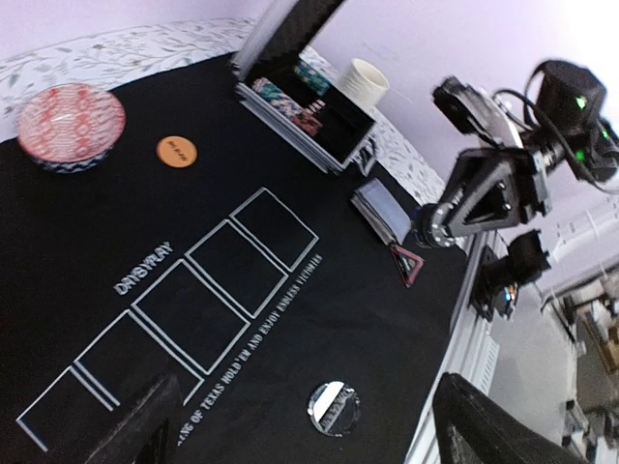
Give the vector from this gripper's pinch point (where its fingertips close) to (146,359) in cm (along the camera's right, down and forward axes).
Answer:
(-14.2, 6.4, 15.9)

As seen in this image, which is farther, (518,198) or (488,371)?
(488,371)

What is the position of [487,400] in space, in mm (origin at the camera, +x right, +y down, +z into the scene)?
(48, 46, 71)

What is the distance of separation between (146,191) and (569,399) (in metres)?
1.046

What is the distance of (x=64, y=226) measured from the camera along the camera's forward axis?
10.36 inches

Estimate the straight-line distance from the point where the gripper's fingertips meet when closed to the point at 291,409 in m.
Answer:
0.241

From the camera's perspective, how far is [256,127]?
1.552ft

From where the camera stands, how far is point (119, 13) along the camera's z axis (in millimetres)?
406

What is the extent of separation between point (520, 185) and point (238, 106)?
400mm

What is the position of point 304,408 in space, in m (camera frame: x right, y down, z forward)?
(-0.003, 0.184, 0.303)

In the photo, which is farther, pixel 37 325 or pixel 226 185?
pixel 226 185

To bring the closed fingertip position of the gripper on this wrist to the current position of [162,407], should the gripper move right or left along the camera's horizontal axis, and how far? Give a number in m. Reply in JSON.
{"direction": "left", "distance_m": 0.043}

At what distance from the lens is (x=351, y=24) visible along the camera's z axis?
0.712 m

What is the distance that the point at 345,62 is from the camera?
773mm

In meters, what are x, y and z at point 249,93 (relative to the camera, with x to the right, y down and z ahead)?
(-0.087, -0.204, 0.466)

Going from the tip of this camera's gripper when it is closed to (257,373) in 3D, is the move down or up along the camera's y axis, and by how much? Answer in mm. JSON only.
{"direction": "down", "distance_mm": 91}

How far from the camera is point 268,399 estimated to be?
290mm

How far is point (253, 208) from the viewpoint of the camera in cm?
39.8

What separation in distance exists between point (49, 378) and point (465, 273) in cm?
64.3

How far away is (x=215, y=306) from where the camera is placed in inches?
12.30

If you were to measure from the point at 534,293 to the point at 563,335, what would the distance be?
210 mm

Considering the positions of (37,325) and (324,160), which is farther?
(324,160)

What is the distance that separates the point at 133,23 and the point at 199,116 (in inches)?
10.07

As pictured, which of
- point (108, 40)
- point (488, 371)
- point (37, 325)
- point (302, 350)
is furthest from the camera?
point (488, 371)

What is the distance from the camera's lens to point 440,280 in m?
0.522

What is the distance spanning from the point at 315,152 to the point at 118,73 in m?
0.320

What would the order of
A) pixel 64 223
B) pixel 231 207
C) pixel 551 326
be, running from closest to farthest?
1. pixel 64 223
2. pixel 231 207
3. pixel 551 326
